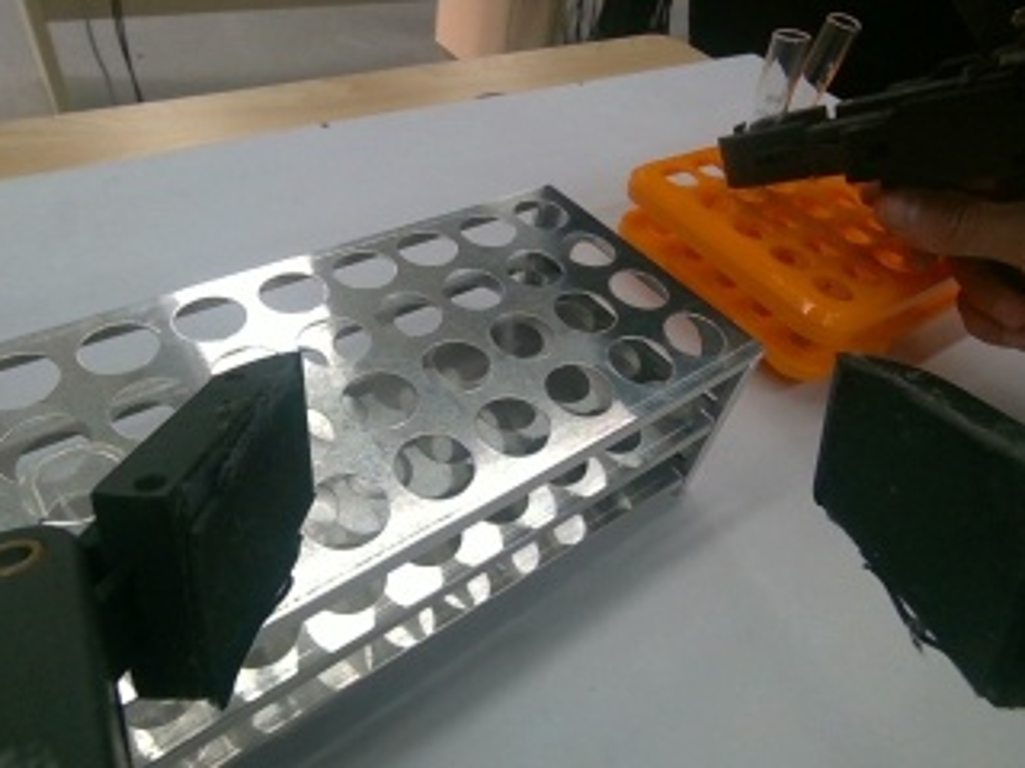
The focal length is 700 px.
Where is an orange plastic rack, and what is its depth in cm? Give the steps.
Position in the image: (779, 248)
Edges: (677, 157), (889, 342)
Size in pixels = sqrt((889 - 677)^2 + (342 - 157)^2) = 281 px
True size: about 12.9 cm
Depth = focal length * true size / size in pixels = 700 * 12.9 / 281 = 32.1 cm
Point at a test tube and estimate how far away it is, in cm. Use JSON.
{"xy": [783, 65], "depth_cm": 29.0}
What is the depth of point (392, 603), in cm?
16.9
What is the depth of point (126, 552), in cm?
6.4
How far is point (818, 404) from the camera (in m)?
0.30
